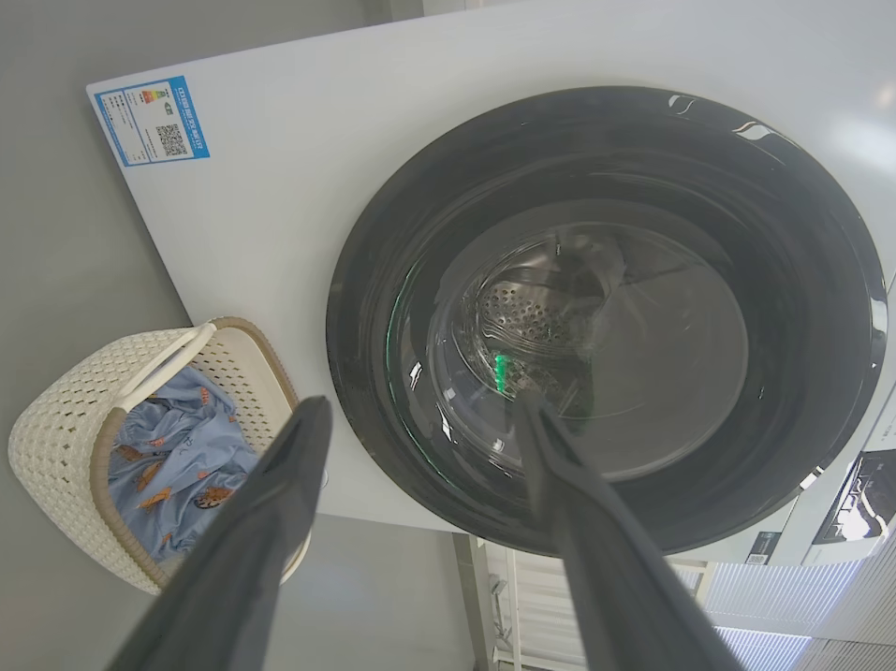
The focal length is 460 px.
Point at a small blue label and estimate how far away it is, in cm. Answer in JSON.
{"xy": [150, 112], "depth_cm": 39.4}
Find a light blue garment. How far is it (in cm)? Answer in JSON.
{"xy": [183, 457], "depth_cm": 42.9}
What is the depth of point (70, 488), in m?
0.327
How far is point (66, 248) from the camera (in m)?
0.415
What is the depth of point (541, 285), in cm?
45.2
